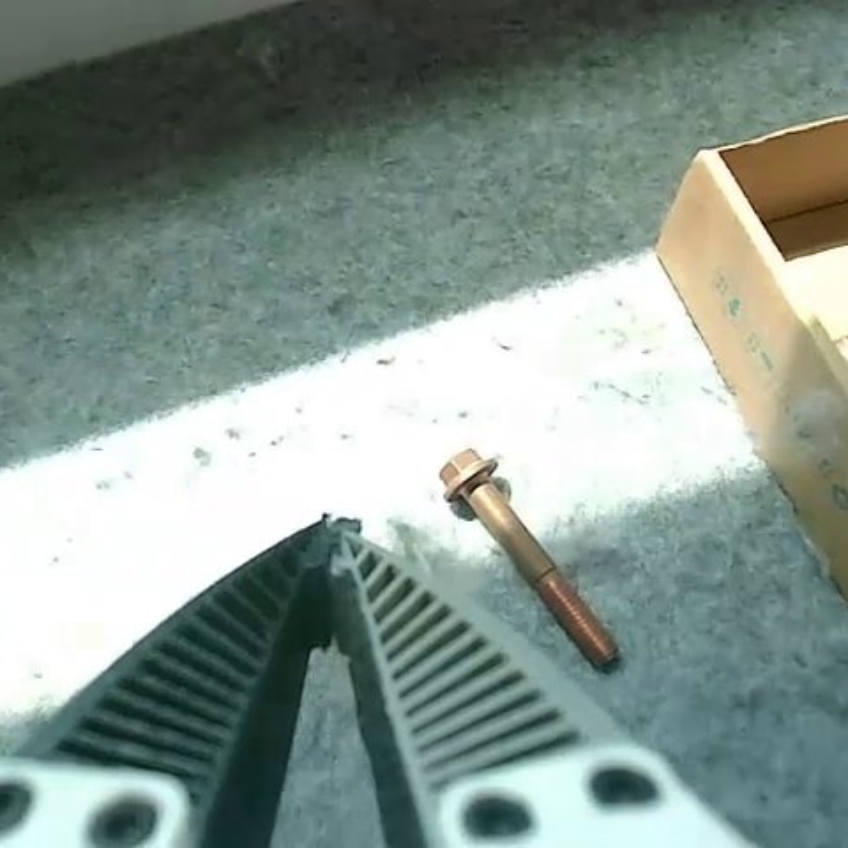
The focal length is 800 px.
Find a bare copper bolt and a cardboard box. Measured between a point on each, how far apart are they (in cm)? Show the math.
Bare copper bolt: pixel (467, 476), depth ≈ 24.5 cm
Cardboard box: pixel (792, 230), depth ≈ 30.2 cm
Offset in the image plane ≈ 15.8 cm
Depth offset = 30.2 - 24.5 = 5.7 cm
Distance = sqrt(offset in the image plane^2 + depth offset^2) = sqrt(15.8^2 + 5.7^2) = 16.8 cm
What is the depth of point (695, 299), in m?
0.277
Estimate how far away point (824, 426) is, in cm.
22.3
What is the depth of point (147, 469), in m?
0.272
